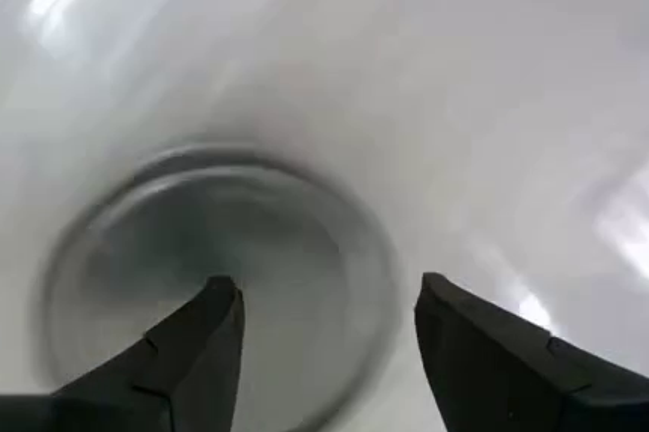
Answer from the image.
How close are the fingertips to the silver tin at pixel x=286, y=289, distance-wise, in centimetres?
Answer: 3.4 cm
